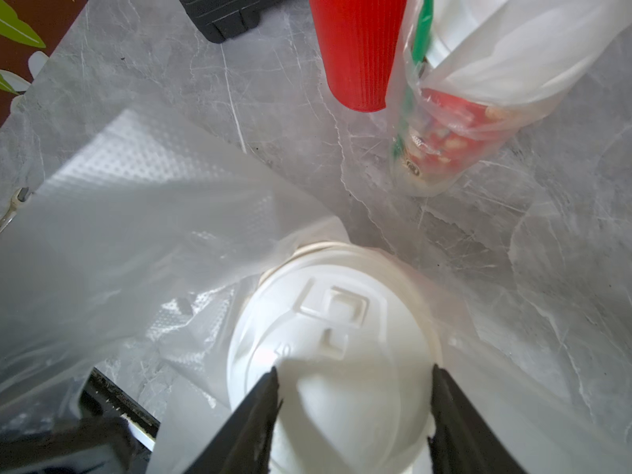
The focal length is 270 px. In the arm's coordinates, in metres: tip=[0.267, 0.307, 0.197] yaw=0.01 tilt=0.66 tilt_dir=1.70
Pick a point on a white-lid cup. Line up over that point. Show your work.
White-lid cup: at (330, 324)
Spot straight below the gripper: (348, 388)
Offset right in the picture ≈ -0.006 m
Offset up in the picture ≈ 0.021 m
Picture right, in the arm's axes = (cos(yaw), sin(yaw)) = (cos(0.01), sin(0.01)) = (1.000, 0.010)
Picture up, in the arm's axes = (-sin(yaw), cos(yaw)) = (-0.010, 1.000)
Move = offset right * picture right + offset up * picture up = -0.006 * (1.000, 0.010) + 0.021 * (-0.010, 1.000) = (-0.006, 0.021) m
Goal = tip + move = (0.267, 0.307) + (-0.006, 0.021) = (0.261, 0.328) m
Distance to move = sqrt((-0.006)^2 + 0.021^2) = 0.022 m
Lined up to begin with (within 0.02 m)? 0.022 >= 0.02, so no
